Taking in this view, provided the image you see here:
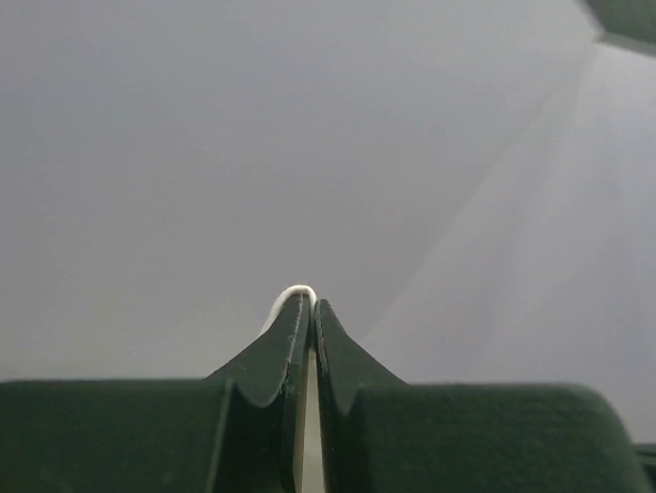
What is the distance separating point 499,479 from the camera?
0.029 m

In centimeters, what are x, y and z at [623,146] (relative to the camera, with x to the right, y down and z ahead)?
(50.1, -16.9, 74.9)

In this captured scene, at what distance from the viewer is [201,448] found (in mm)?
33

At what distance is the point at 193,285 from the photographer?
733 mm

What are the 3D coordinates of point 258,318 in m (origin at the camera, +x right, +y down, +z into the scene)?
(-0.135, 0.139, 0.834)

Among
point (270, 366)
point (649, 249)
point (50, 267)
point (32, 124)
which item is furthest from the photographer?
point (649, 249)

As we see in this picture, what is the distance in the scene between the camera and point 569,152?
78.9 cm

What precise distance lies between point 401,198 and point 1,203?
2.032 ft

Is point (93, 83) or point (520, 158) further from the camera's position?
point (520, 158)

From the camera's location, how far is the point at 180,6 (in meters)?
0.521

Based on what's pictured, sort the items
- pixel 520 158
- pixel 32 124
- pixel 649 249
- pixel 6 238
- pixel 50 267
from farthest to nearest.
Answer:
pixel 520 158, pixel 649 249, pixel 50 267, pixel 6 238, pixel 32 124

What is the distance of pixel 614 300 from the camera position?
0.733 m

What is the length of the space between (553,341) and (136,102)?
761 millimetres

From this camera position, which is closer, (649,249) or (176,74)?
(176,74)

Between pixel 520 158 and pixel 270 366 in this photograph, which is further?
pixel 520 158

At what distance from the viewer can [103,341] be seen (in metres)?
0.714

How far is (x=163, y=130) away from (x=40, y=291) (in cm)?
30.2

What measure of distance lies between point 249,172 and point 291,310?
1.866 feet

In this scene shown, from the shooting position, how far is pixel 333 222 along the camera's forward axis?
78.8cm

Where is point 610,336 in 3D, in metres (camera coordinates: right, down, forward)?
(0.470, 0.150, 0.729)

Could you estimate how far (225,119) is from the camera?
611 millimetres

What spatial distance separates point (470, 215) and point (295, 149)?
0.403m

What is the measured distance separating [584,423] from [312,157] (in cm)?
68.6
